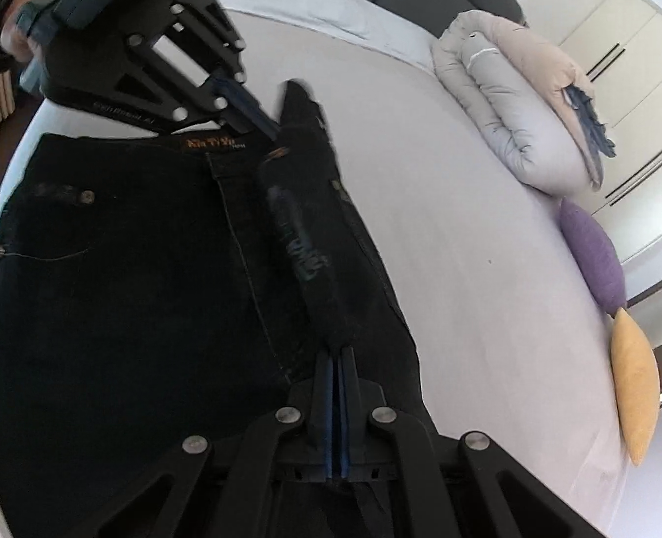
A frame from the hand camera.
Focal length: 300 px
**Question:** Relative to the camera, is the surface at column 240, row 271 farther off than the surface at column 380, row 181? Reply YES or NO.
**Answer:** NO

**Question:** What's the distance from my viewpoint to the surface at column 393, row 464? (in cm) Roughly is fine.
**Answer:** about 6 cm

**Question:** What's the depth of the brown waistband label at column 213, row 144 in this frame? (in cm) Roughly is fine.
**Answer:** about 25 cm

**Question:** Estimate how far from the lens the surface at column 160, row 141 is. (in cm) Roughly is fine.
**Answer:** about 22 cm

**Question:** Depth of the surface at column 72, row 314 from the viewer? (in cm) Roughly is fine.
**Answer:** about 14 cm

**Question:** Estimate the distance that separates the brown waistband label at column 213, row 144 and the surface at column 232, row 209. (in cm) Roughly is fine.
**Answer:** about 8 cm

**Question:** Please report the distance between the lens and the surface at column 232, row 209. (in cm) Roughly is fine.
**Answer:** about 23 cm

